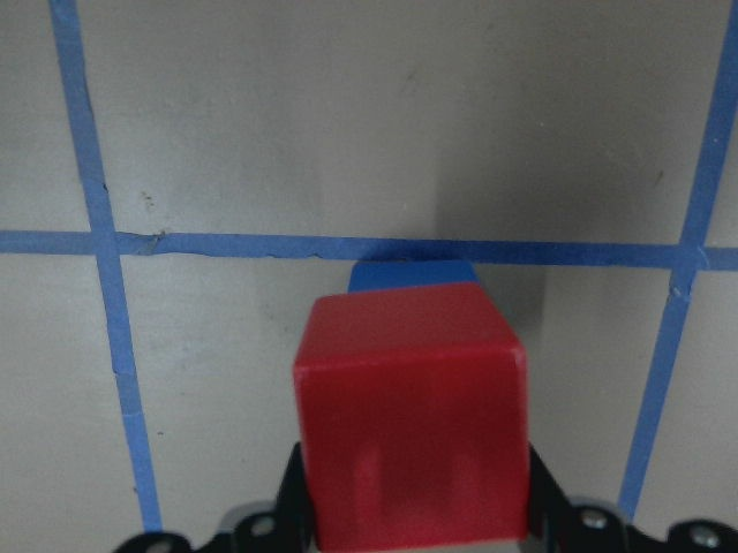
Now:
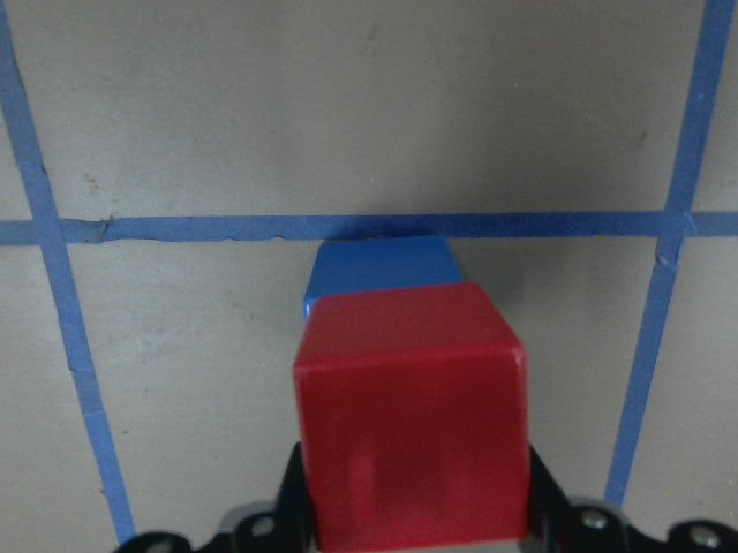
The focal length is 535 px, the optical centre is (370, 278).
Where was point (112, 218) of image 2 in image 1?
[164, 233]
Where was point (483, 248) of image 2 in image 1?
[506, 273]
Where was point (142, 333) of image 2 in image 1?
[183, 340]
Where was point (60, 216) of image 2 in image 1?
[116, 229]
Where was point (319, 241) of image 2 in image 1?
[353, 261]
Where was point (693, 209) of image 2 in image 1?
[706, 244]
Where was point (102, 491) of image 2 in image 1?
[134, 489]
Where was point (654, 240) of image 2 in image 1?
[668, 272]
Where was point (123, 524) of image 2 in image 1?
[152, 523]
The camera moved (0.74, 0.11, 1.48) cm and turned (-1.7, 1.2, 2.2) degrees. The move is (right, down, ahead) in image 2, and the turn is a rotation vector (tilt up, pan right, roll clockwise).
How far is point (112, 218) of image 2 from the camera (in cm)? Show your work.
Match in image 1: (164, 233)
Lens distortion: small
Without the rotation = (164, 233) rotated by (1.7, -1.2, -2.2) degrees = (149, 225)
Shift in x = 149 - 112 = 37 px
Pixels from centre = 149 - 370 = -221 px
Depth = (focal length * move right - pixels from centre * move ahead) / shift = (535 * 0.74 - (-221) * 1.48) / 37 = (395.9 - (-327.08)) / 37 = 722.98 / 37 = 19.5 cm
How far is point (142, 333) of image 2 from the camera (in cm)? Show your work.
Match in image 1: (183, 340)
Lens distortion: small
Without the rotation = (183, 340) rotated by (1.7, -1.2, -2.2) degrees = (173, 332)
Shift in x = 173 - 142 = 31 px
Pixels from centre = 173 - 370 = -197 px
Depth = (focal length * move right - pixels from centre * move ahead) / shift = (535 * 0.74 - (-197) * 1.48) / 31 = (395.9 - (-291.56)) / 31 = 687.46 / 31 = 22.2 cm
